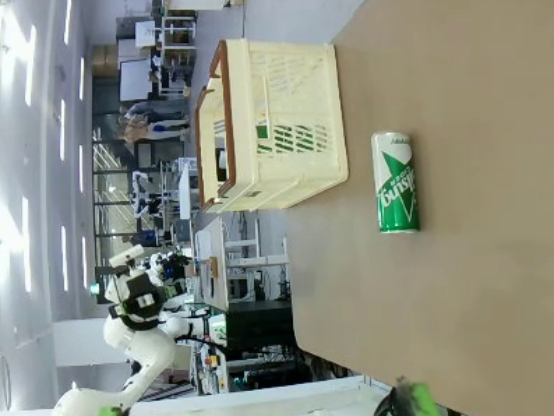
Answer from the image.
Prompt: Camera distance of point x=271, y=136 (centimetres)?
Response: 81 cm from the camera.

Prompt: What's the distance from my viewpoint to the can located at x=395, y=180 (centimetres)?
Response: I'd estimate 63 cm.

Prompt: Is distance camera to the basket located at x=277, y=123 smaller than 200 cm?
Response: yes

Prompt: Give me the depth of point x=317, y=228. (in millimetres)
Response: Roughly 1008 mm from the viewpoint.

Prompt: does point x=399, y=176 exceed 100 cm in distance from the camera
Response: no

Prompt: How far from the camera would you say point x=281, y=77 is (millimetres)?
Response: It's roughly 831 mm from the lens.

